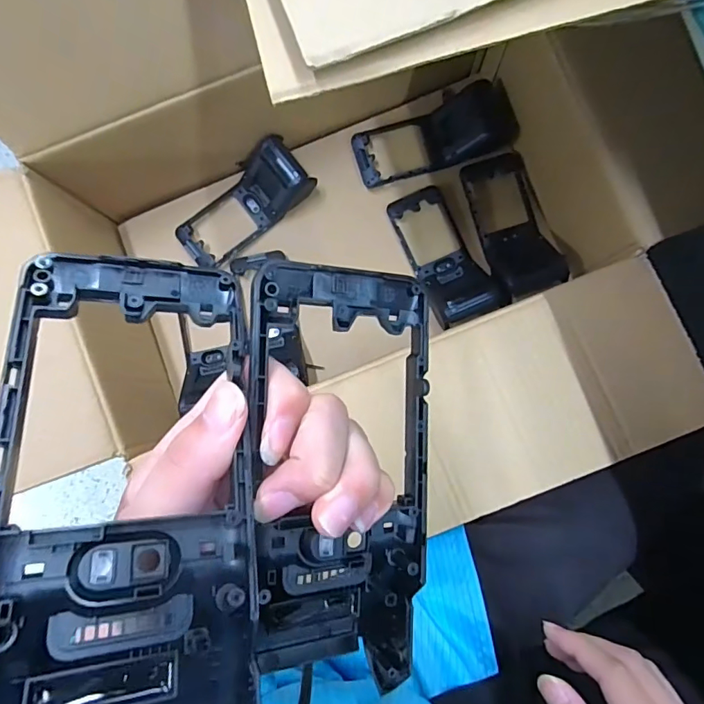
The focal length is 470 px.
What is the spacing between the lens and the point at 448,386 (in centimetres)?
42.8

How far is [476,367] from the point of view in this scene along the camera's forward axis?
1.400ft

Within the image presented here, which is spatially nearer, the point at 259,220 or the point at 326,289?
the point at 326,289

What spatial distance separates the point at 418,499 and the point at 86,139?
0.50m

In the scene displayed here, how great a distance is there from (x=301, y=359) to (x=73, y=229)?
1.013 feet

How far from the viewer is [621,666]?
0.26m

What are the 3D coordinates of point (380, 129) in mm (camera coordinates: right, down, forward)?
(36, -285, 603)

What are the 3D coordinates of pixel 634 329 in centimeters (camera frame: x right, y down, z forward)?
(24.7, -2.0, 41.1)

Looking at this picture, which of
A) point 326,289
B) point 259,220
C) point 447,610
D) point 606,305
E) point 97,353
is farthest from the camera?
point 259,220

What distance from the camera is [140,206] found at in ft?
2.02

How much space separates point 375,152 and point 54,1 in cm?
35.4

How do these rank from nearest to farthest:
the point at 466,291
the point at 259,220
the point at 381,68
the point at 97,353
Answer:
the point at 381,68, the point at 97,353, the point at 466,291, the point at 259,220

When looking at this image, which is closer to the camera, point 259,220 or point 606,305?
point 606,305

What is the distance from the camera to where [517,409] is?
418 mm

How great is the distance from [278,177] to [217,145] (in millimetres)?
81

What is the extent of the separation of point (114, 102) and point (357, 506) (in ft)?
1.59

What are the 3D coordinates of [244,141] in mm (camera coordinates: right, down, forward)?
(-132, -258, 576)

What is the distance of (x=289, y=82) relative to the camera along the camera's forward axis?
23.3 cm

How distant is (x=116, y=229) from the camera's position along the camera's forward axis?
0.62m

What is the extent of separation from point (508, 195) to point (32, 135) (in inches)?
20.63

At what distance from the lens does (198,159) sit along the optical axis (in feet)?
1.89

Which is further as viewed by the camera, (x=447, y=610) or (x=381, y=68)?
(x=447, y=610)

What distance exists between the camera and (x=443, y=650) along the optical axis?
1.145ft
